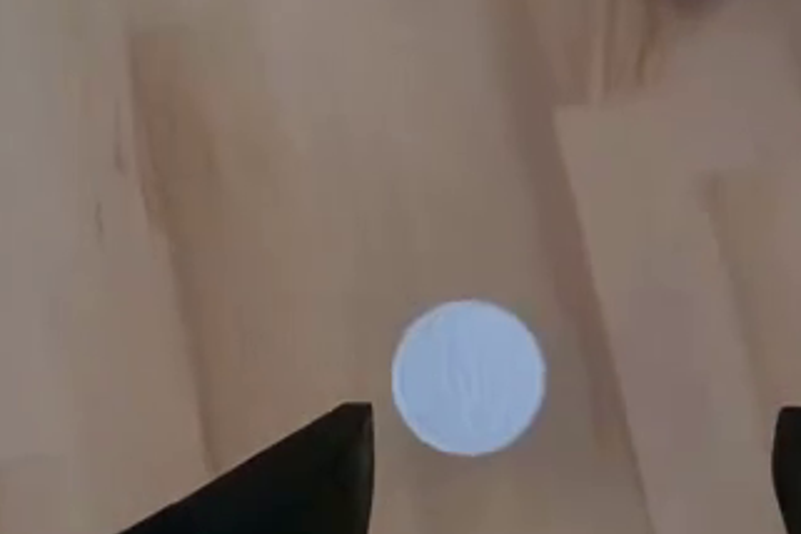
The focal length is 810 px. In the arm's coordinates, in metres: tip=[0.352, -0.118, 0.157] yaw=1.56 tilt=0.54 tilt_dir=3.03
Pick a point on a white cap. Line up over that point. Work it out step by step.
White cap: at (470, 375)
Going straight down, the gripper lands at: (520, 457)
Gap right in the image ≈ -0.017 m
Gap up in the image ≈ 0.020 m
Image right, in the arm's axes = (cos(yaw), sin(yaw)) = (cos(1.56), sin(1.56)) = (0.011, 1.000)
Image up, in the arm's axes = (-sin(yaw), cos(yaw)) = (-1.000, 0.011)
Move = gap right × image right + gap up × image up = -0.017 × (0.011, 1.000) + 0.020 × (-1.000, 0.011) = (-0.020, -0.017) m
Target = tip + move = (0.352, -0.118) + (-0.020, -0.017) = (0.332, -0.135) m
Length of the move = √((-0.020)² + (-0.017)²) = 0.026 m
Lined up to begin with (within 0.02 m)? 0.026 ≥ 0.02, so no
